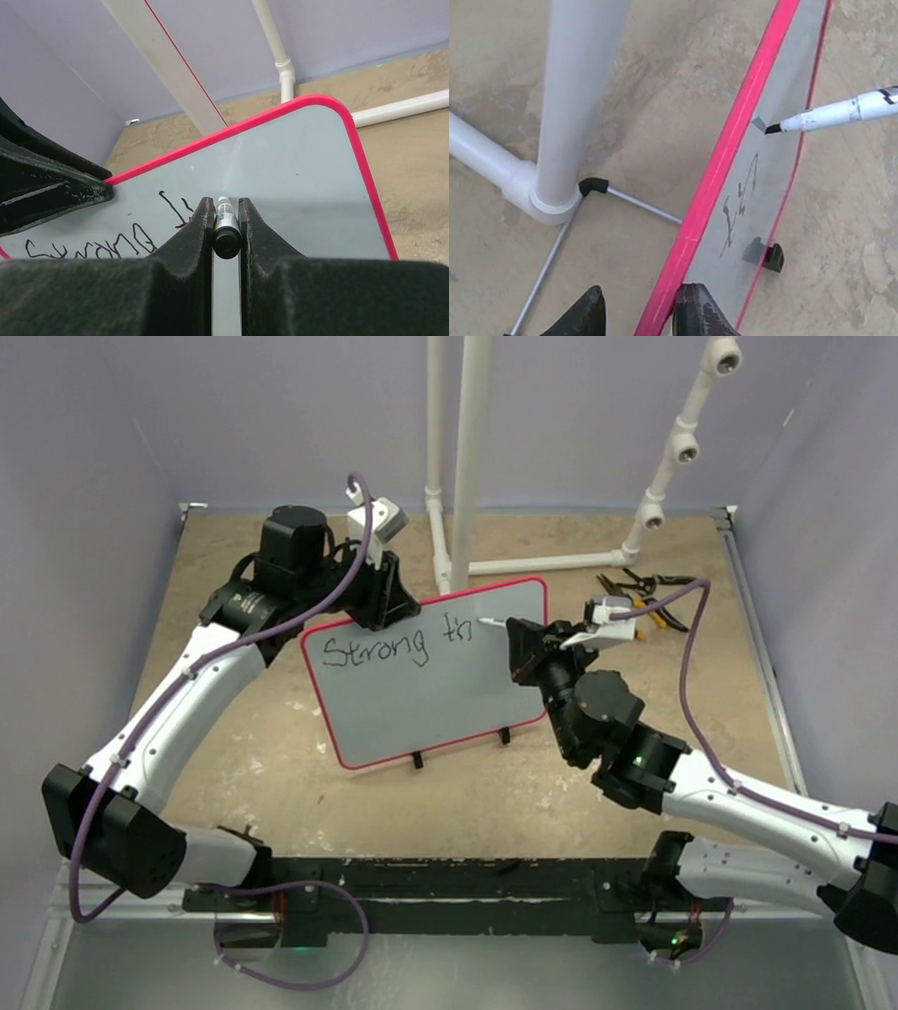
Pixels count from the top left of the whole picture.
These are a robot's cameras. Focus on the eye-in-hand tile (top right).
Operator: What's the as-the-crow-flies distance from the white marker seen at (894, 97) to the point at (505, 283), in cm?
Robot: 30.3 centimetres
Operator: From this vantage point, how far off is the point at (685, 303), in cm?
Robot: 12.6 centimetres
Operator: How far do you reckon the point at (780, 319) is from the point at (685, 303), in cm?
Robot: 33.0 centimetres
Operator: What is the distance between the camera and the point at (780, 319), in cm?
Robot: 43.3 centimetres
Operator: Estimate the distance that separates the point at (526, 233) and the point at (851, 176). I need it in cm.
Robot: 28.6 centimetres
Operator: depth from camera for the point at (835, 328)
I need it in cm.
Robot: 44.2 centimetres
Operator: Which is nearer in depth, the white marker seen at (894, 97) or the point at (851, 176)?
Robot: the white marker seen at (894, 97)
